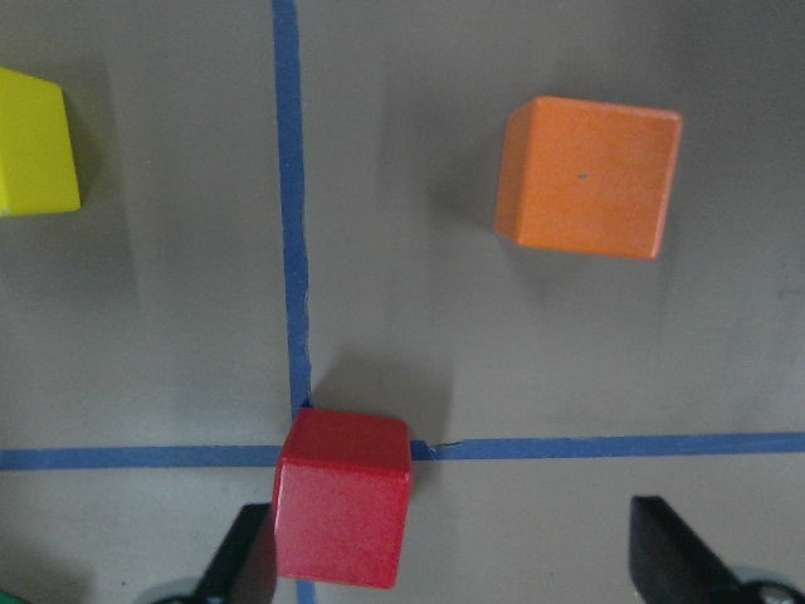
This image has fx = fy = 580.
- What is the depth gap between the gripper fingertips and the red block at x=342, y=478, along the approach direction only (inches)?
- 1.9 inches or so.
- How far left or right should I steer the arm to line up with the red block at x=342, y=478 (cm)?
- Probably 3.5 centimeters to the left.
